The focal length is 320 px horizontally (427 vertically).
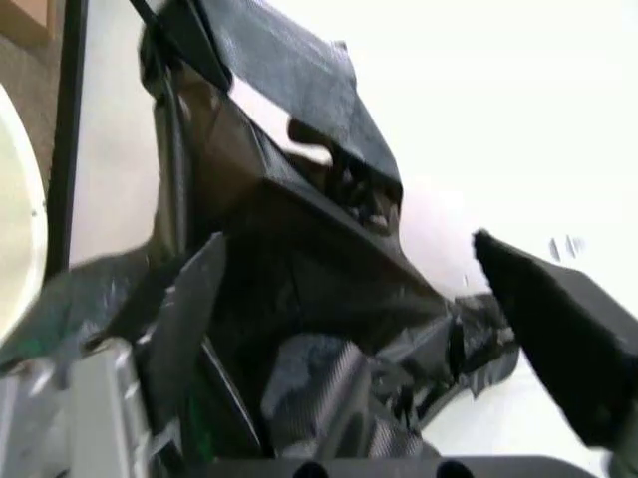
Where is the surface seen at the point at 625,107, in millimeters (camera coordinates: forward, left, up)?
(297, -288, 94)

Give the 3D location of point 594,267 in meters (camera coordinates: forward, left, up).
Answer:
(0.279, -0.245, -0.017)

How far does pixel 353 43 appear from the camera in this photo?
40.5 centimetres

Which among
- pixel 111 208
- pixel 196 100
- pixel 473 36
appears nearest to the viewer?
pixel 196 100

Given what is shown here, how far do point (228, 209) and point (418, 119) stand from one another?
27.1cm

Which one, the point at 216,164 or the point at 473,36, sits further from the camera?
the point at 473,36

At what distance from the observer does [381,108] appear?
0.375 meters

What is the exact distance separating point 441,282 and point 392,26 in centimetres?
24.2

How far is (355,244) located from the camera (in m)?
0.175

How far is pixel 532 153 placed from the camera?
1.030ft

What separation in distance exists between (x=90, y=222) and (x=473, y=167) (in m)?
0.534

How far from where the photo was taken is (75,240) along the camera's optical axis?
0.493 meters

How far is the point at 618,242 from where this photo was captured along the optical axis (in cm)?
27.8

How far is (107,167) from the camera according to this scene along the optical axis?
502 mm

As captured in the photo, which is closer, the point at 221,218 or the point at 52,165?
the point at 221,218

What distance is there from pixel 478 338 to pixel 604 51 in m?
0.257

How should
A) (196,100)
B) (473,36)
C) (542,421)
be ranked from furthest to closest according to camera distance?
1. (473,36)
2. (542,421)
3. (196,100)

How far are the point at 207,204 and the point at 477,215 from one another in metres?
0.268

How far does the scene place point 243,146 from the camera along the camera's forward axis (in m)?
0.152

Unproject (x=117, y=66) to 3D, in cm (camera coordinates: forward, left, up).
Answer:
(54.4, 34.0, 22.5)

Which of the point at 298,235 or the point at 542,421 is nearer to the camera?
the point at 298,235

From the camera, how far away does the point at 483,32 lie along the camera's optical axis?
35.5cm

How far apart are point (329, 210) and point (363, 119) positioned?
43 mm
